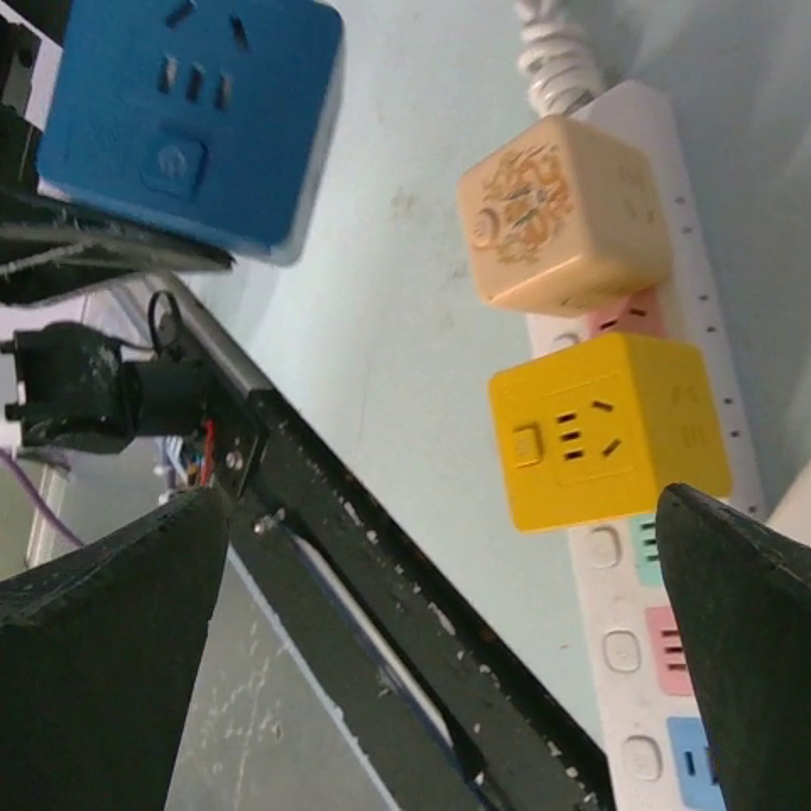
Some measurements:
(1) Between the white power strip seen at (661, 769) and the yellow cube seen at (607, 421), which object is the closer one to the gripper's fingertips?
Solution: the yellow cube
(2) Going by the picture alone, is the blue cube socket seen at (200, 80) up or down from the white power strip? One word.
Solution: up
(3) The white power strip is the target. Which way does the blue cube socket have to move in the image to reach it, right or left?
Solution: right
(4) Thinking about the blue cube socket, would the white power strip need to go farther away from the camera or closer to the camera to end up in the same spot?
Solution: closer
